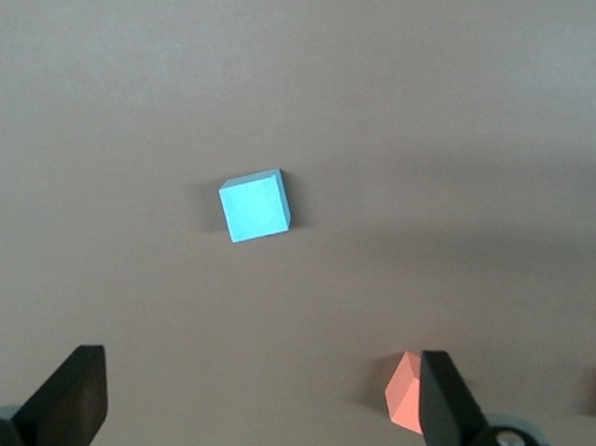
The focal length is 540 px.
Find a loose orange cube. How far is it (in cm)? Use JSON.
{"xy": [405, 390], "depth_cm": 59.0}
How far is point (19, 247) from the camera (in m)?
0.638
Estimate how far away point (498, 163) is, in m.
0.599
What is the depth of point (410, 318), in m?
0.633
